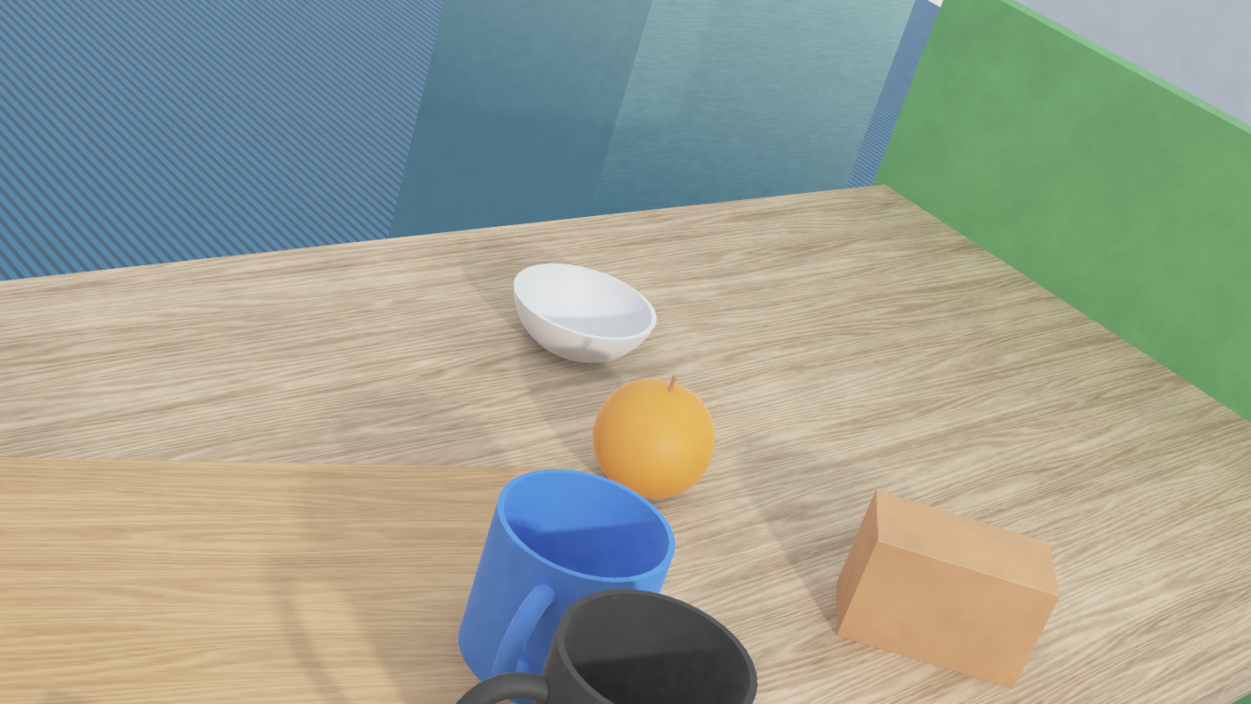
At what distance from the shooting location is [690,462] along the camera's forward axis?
934 mm

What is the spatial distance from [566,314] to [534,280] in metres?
0.03

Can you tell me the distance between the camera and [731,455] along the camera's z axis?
1031mm

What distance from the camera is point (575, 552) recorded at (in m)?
0.84

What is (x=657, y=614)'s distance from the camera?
2.313 ft

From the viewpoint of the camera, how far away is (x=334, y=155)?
3508 millimetres

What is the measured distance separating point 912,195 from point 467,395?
610 millimetres

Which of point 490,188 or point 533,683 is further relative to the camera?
point 490,188

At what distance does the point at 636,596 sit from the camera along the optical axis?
0.70 meters

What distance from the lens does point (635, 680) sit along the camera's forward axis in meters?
0.72

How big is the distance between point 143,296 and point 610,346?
0.28m

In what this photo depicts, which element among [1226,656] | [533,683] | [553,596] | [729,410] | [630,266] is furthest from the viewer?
[630,266]

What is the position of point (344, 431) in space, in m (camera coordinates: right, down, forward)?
(-0.153, 0.044, 0.937)

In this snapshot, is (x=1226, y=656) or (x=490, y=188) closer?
(x=1226, y=656)

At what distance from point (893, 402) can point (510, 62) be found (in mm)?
1162

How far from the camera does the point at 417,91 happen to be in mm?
3929

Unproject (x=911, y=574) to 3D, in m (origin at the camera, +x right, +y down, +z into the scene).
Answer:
(0.147, 0.114, 0.878)
